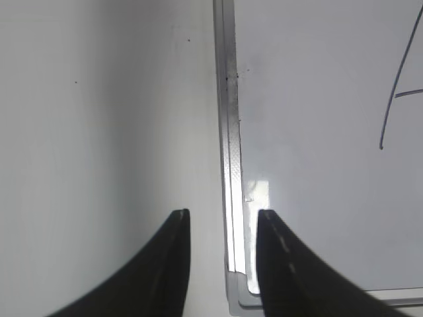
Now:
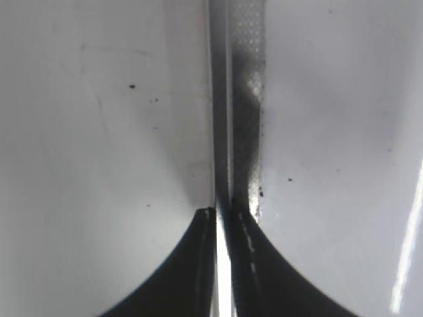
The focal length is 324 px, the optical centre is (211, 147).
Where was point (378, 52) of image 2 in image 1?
[277, 25]
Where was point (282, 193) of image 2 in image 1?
[247, 82]
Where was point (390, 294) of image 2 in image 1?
[302, 137]
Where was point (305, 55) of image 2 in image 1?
[251, 26]
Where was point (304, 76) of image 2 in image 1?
[251, 33]
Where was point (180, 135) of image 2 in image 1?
[205, 58]
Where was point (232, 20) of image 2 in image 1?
[224, 14]
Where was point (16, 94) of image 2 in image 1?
[146, 42]
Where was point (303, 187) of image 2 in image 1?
[255, 79]
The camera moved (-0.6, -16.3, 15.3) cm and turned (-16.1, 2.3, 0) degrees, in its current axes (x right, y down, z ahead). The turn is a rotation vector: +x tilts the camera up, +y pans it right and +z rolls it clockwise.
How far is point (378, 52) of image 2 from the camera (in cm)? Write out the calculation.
Same point in image 1: (277, 25)
Lens distortion: small
With the camera's turn undone = (277, 25) rotated by (16.1, -2.3, 0) degrees = (273, -93)
Disparity in y = -93 - 52 = -145 px
Pixels from centre = -93 - 147 = -240 px
Depth = (focal length × move down - pixels from centre × move ahead) / disparity = (324 × (-16.3) - (-240) × 15.3) / (-145) = (-5281.2 - (-3672)) / (-145) = -1609.2 / (-145) = 11.1 cm
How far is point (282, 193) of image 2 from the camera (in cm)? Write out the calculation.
Same point in image 1: (247, 82)
Lens distortion: small
With the camera's turn undone = (247, 82) rotated by (16.1, -2.3, 0) degrees = (237, -21)
Disparity in y = -21 - 193 = -214 px
Pixels from centre = -21 - 147 = -168 px
Depth = (focal length × move down - pixels from centre × move ahead) / disparity = (324 × (-16.3) - (-168) × 15.3) / (-214) = (-5281.2 - (-2570.4)) / (-214) = -2710.8 / (-214) = 12.7 cm
